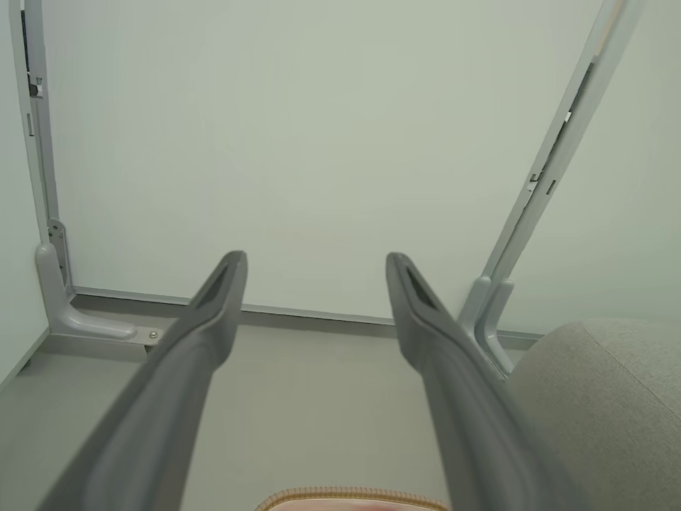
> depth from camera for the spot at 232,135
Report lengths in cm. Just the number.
61.2
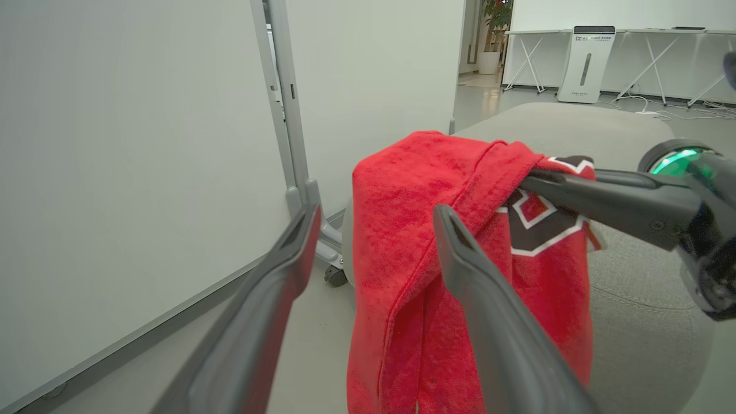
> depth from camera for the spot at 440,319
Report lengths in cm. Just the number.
13.7
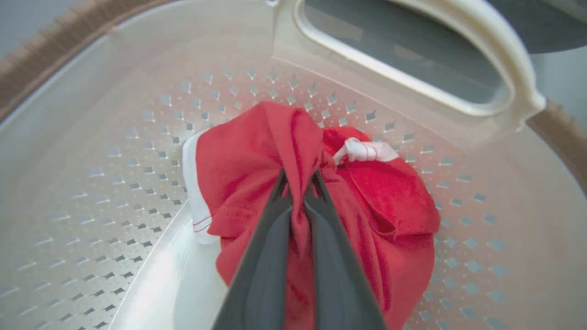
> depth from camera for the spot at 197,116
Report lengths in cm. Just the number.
13.3
